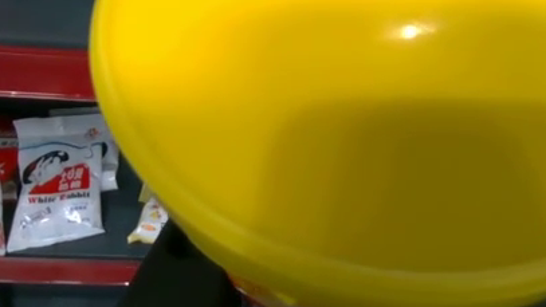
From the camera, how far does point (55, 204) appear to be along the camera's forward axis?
70.3cm

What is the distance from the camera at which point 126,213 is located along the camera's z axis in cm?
72.5

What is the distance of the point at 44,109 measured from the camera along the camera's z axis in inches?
31.92

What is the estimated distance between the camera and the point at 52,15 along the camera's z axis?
371mm

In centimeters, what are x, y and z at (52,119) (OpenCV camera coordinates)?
(-36.6, -5.7, 76.1)

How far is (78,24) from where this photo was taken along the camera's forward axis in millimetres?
363

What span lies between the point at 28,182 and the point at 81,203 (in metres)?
0.089

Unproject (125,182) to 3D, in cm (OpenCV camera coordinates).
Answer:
(-24.5, 4.9, 75.6)

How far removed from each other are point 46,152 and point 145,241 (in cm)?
22.3

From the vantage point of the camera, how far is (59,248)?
2.274ft

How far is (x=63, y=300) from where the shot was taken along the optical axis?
102.0 cm

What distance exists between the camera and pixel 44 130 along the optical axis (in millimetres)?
752

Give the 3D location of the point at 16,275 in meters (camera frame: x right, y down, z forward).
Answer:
(-0.388, 0.185, 0.704)

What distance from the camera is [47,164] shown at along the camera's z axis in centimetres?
72.6
